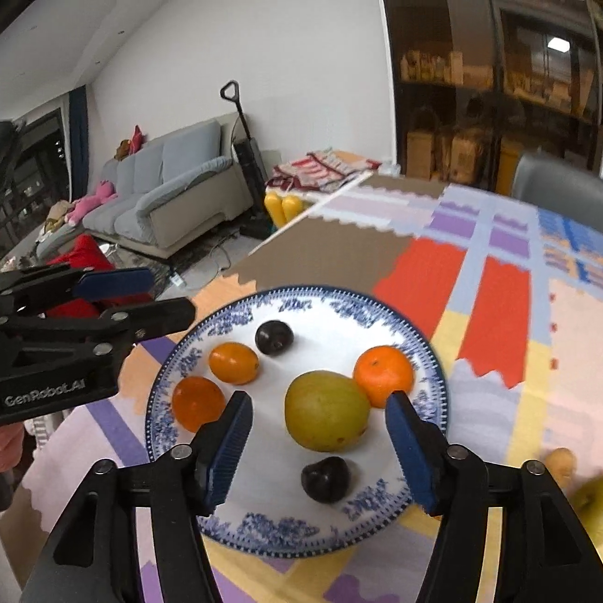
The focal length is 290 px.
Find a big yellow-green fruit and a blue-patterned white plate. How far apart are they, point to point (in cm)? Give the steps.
Big yellow-green fruit: pixel (326, 407), depth ≈ 13.9 cm
Blue-patterned white plate: pixel (266, 516), depth ≈ 13.2 cm
Difference in the image plane ≈ 7.4 cm
Depth difference = 13.9 - 13.2 = 0.7 cm
Total distance = sqrt(difference in the image plane^2 + depth difference^2) = sqrt(7.4^2 + 0.7^2) = 7.4 cm
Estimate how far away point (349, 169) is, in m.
1.229
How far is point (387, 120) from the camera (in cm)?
118.8
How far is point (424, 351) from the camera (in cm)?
19.6
